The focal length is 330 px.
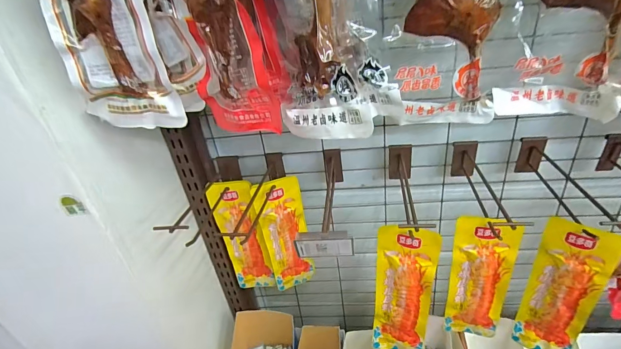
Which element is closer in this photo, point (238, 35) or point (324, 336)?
point (238, 35)

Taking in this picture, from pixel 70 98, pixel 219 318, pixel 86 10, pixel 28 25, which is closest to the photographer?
pixel 86 10

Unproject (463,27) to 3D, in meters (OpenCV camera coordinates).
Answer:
(0.157, -0.149, 0.334)

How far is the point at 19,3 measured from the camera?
31.5cm

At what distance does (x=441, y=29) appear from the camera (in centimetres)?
34.9

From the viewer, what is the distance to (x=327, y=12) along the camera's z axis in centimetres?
28.7

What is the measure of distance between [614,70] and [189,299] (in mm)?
660

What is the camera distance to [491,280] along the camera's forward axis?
0.420 metres

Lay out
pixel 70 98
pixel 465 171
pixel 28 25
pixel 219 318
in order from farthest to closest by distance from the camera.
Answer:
pixel 219 318 → pixel 465 171 → pixel 70 98 → pixel 28 25

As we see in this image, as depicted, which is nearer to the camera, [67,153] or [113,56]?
[113,56]

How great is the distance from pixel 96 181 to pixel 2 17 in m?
0.161

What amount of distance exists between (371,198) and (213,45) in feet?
1.276

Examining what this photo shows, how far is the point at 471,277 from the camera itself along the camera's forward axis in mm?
428

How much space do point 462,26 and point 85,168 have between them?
41.7 centimetres

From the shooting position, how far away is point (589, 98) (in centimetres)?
36.2

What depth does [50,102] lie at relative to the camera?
1.099 feet

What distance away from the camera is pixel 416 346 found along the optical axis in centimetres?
45.7

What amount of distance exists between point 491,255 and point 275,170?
335mm

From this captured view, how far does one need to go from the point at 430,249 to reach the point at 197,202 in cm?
37.3

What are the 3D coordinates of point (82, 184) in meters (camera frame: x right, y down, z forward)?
(-0.235, 0.011, 0.361)

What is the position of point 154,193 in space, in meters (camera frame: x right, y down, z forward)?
(-0.219, 0.027, 0.486)

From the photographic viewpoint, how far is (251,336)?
26.62 inches
